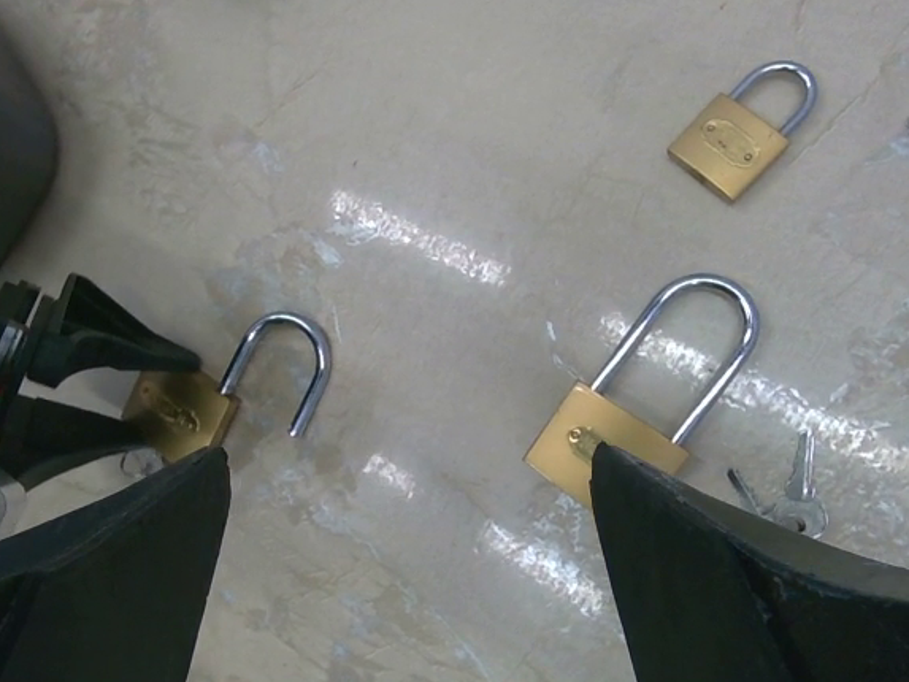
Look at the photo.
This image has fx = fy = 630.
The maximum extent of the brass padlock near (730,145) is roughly 2.4 in.
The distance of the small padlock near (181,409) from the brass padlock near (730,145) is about 12.1 in.
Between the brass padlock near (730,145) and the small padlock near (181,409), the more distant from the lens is the small padlock.
